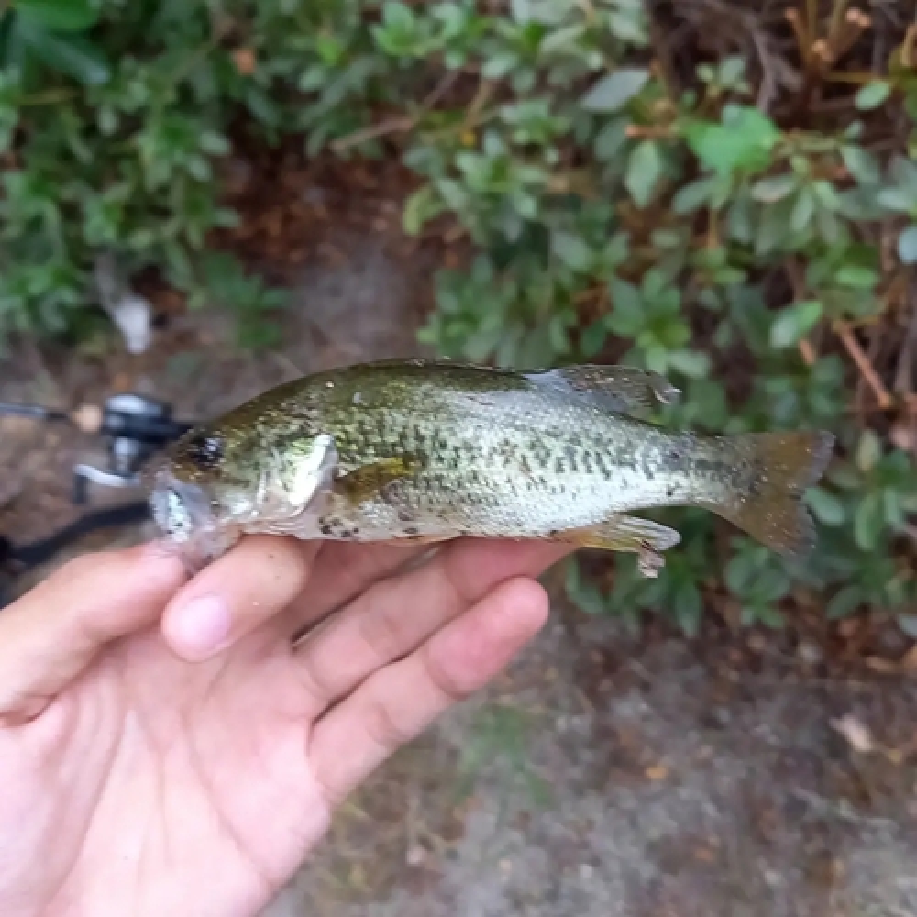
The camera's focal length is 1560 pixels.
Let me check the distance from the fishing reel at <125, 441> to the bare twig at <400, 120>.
approximately 30.4 centimeters
